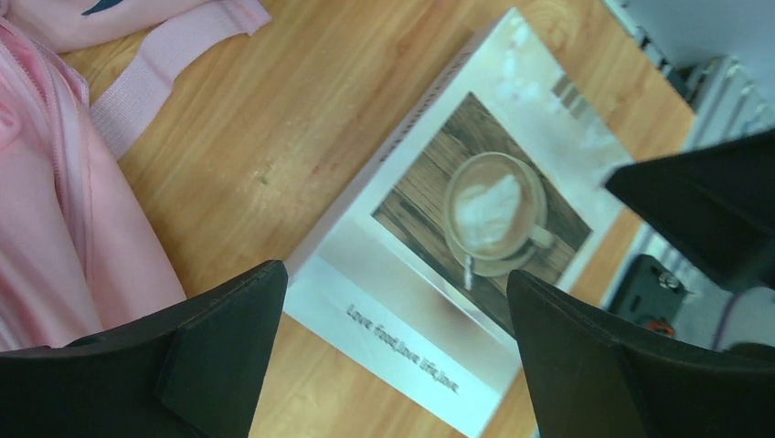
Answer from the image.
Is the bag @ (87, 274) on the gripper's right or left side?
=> left
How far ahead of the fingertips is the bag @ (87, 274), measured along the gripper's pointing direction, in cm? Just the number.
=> 0.9
